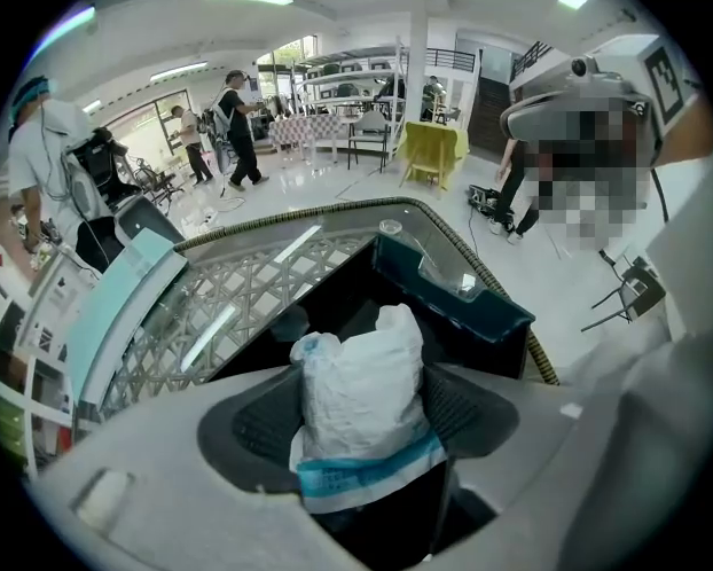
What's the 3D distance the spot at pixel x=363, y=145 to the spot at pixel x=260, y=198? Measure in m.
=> About 2.286 meters.
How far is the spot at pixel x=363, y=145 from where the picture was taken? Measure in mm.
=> 2730 millimeters or so.
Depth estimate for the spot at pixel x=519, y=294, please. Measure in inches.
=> I'd say 38.7 inches.
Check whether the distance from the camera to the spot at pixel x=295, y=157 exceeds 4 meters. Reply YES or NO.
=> NO
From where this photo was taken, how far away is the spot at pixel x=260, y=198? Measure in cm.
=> 176.6 centimeters.
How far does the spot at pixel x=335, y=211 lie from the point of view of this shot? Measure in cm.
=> Maybe 24.6 centimeters.
